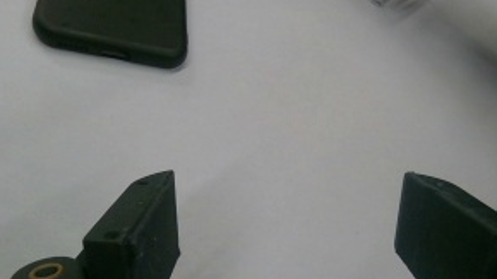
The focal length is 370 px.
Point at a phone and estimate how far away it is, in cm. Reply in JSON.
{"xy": [115, 23], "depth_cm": 19.8}
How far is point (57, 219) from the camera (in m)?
0.149
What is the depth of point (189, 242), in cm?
16.4
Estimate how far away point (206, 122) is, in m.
0.200
